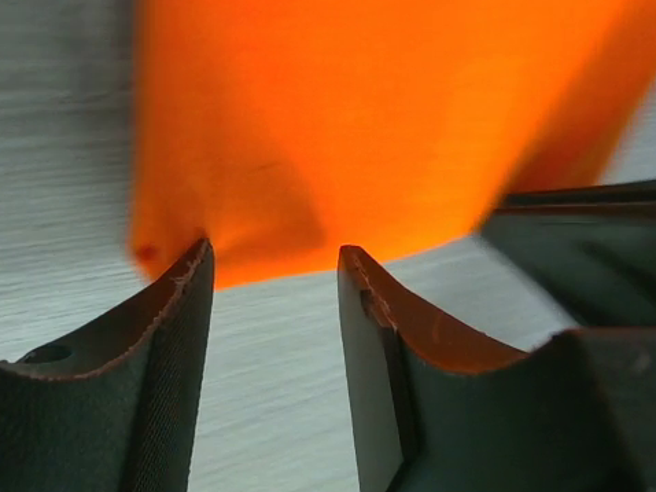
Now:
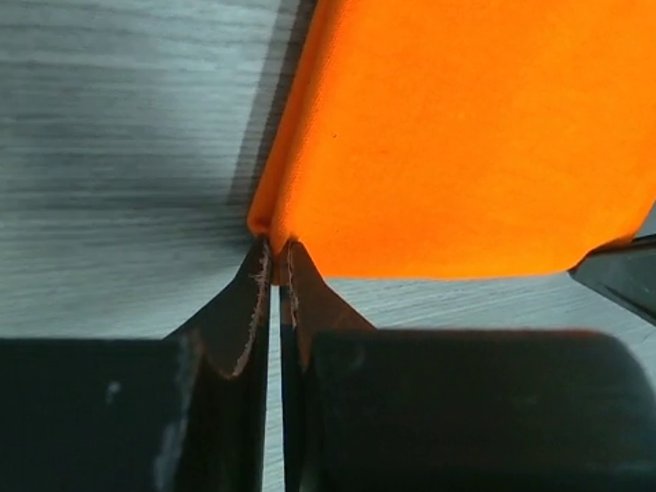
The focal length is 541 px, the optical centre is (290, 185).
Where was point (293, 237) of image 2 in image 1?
moved
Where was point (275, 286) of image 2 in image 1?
on the gripper
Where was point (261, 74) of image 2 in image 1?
out of view
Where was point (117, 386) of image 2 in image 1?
on the gripper
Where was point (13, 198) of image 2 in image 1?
out of view
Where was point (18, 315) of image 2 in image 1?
out of view
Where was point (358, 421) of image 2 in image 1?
on the gripper
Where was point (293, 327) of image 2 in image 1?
on the gripper
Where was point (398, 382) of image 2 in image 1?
on the gripper
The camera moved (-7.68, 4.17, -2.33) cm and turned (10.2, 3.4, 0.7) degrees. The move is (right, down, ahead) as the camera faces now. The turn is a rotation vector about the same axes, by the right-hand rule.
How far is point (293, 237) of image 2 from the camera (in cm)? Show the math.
In image 1: it moved, so can't triangulate
Estimated depth ≈ 15.0 cm
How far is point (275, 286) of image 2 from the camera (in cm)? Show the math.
In image 1: it moves with the camera, so can't triangulate
Estimated depth ≈ 10.7 cm
